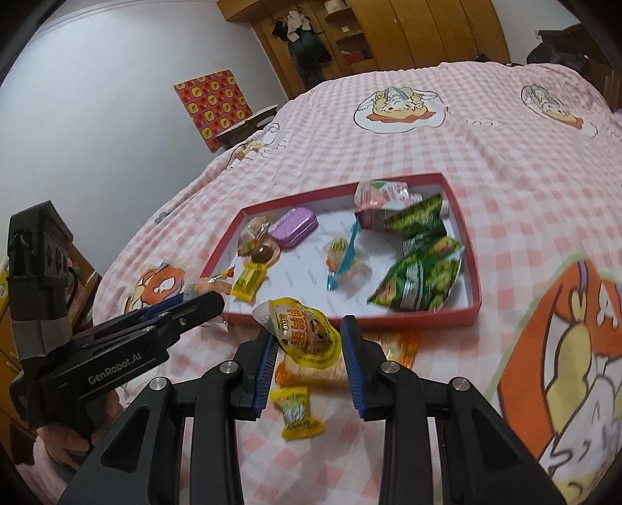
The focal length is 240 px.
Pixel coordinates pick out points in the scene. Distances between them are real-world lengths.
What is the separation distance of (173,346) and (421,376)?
0.267m

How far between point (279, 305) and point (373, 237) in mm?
162

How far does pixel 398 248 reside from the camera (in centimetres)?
22.0

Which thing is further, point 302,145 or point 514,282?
point 302,145

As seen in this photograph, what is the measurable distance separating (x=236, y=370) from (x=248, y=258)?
218 mm

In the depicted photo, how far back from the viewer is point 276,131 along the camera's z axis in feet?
2.457

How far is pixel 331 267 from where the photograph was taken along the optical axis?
0.710 ft

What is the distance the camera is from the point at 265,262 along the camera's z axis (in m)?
0.276

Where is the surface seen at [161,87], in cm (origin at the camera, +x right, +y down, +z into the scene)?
(-125.5, -144.8, 128.6)

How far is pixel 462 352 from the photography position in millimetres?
138

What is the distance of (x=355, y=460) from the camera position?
0.120 m

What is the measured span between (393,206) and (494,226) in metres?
0.109

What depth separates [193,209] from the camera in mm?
520

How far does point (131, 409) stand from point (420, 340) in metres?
0.176

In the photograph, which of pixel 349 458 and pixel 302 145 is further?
pixel 302 145

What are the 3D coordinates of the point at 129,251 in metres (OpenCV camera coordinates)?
(-0.458, -0.025, 0.471)

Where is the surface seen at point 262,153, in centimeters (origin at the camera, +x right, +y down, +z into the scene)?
(-14.3, -31.3, 63.8)

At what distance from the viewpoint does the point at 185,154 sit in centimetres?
164.8

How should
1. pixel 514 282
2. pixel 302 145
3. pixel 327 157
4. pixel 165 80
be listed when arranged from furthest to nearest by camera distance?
pixel 165 80 → pixel 302 145 → pixel 327 157 → pixel 514 282

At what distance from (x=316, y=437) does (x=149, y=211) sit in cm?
182.1

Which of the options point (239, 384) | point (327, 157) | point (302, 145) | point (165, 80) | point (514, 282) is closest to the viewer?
point (239, 384)

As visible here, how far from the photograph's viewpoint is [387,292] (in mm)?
165

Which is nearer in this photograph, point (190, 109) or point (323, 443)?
point (323, 443)
